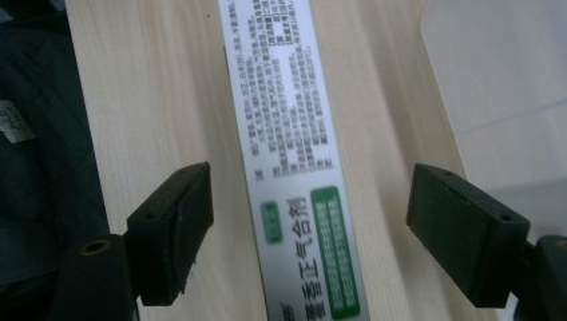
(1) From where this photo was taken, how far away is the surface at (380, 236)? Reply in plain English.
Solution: The surface at (380, 236) sits 0.177 m from the camera.
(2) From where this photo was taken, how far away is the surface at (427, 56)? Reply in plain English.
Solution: The surface at (427, 56) sits 0.184 m from the camera.
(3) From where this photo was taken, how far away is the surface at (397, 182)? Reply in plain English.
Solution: The surface at (397, 182) sits 0.179 m from the camera.
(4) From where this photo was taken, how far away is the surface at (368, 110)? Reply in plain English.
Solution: The surface at (368, 110) sits 0.182 m from the camera.
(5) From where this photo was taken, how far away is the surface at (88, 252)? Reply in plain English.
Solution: The surface at (88, 252) sits 0.068 m from the camera.
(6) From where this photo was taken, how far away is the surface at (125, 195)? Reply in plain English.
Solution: The surface at (125, 195) sits 0.175 m from the camera.
